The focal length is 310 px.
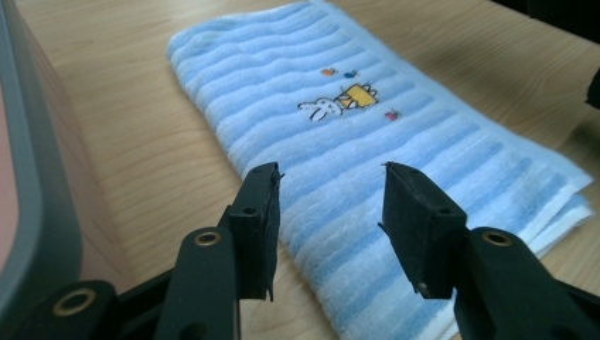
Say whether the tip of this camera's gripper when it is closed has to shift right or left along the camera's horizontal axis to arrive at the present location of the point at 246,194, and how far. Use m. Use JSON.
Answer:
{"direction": "left", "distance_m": 0.024}

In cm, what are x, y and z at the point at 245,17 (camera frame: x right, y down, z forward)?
(-4.7, -13.0, 26.0)

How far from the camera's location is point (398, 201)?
0.299ft

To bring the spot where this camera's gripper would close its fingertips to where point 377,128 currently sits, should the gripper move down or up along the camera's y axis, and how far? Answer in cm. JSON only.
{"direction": "up", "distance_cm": 3.4}

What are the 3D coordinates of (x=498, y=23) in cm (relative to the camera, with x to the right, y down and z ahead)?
(20.4, -15.1, 31.3)

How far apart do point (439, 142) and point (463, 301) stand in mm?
135

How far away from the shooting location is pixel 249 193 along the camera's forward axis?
0.274 feet

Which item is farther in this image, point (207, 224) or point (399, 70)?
point (399, 70)

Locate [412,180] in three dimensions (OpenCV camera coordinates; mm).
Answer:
(32, 3, 89)

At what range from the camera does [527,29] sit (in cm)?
30.8

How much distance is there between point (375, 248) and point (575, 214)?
110 millimetres

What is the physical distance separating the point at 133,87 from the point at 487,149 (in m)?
0.247

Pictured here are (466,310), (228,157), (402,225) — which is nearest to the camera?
(466,310)

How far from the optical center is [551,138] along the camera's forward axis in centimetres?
21.0

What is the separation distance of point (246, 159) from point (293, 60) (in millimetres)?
103

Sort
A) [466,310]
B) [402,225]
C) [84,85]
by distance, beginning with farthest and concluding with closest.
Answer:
[84,85]
[402,225]
[466,310]

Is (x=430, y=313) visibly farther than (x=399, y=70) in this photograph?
No

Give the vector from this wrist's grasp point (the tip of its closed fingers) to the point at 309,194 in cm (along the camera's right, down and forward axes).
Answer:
(-0.5, 0.5, 4.1)

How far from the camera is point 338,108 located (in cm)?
20.4

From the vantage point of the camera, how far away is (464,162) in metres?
0.177

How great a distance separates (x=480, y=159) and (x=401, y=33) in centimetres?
16.9

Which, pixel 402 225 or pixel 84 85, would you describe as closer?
pixel 402 225

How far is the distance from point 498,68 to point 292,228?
23.8cm

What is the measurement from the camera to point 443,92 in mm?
215

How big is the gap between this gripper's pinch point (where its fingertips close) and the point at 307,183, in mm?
46

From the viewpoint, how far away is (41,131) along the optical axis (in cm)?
8.3

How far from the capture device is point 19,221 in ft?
0.202
